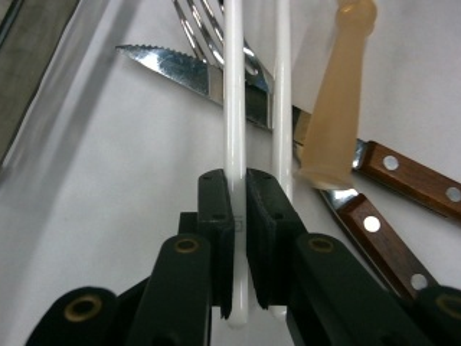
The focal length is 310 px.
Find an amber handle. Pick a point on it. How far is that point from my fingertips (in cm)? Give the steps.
Where the fingertips would meet: pixel (235, 193), depth ≈ 11.4 cm
Amber handle: pixel (418, 182), depth ≈ 12.0 cm
Forward = object depth - fingertip depth = 12.0 - 11.4 = 0.6 cm
Right of the fingertips ≈ 7.1 cm
Down from the fingertips ≈ -0.4 cm
Total distance = √(forward² + right² + down²) = √(0.6² + 7.1² + (-0.4)²) = 7.1 cm
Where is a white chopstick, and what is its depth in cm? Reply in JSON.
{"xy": [235, 165], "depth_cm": 9.1}
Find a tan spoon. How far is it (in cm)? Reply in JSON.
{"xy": [330, 136], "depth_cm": 11.4}
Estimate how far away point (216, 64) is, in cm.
12.9
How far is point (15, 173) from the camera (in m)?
0.122
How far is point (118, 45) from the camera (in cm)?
13.4
